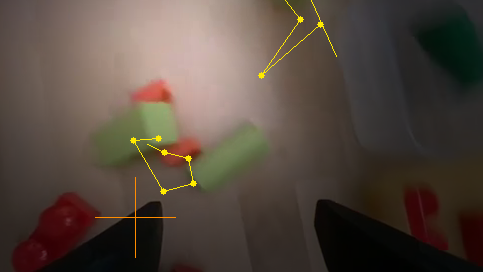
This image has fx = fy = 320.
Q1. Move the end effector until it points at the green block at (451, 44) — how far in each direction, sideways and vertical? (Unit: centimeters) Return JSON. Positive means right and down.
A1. {"right_cm": 15.1, "down_cm": -5.8}

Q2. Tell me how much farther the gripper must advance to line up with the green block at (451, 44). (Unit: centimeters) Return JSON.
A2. {"value_cm": 13.2}

